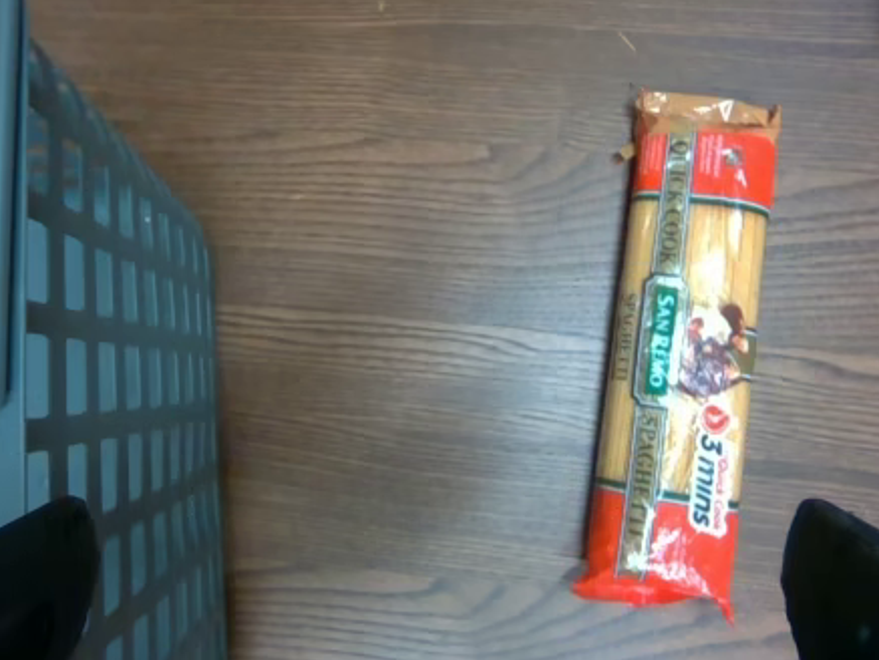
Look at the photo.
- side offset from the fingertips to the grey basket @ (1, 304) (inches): 4.3 left
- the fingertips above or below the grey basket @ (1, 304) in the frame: below
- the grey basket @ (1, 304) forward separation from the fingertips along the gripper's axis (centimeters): 7.8
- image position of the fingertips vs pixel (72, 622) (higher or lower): higher
